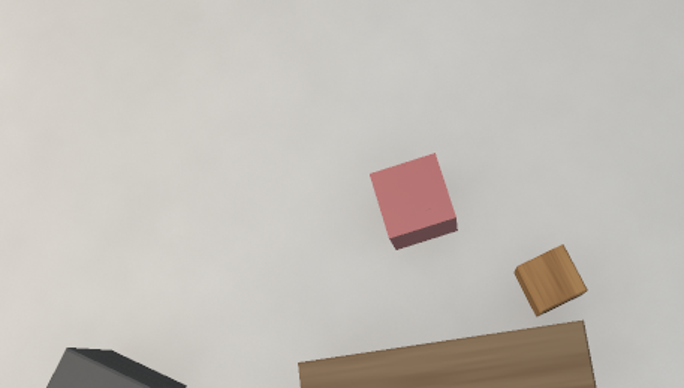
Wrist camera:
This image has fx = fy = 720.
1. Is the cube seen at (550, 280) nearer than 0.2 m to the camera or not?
No
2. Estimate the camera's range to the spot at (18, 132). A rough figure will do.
0.37 m
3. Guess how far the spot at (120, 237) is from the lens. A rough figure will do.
0.35 m
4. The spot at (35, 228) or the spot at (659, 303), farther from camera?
The spot at (35, 228)
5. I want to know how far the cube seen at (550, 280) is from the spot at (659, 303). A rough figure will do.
0.05 m
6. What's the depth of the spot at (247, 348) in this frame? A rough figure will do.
0.33 m
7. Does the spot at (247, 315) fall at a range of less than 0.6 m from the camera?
Yes
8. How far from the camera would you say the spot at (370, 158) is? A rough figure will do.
0.34 m
